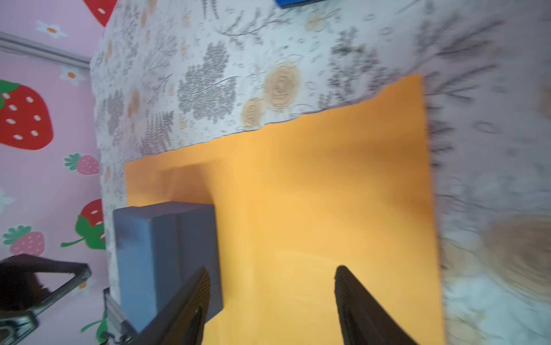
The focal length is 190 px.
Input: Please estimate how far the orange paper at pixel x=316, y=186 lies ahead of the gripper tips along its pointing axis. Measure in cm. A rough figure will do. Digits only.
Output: 7
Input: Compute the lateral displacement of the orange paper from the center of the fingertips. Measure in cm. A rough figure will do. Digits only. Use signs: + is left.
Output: -4
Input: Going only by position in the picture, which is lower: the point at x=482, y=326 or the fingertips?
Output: the point at x=482, y=326
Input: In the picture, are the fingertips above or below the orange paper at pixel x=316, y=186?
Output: below
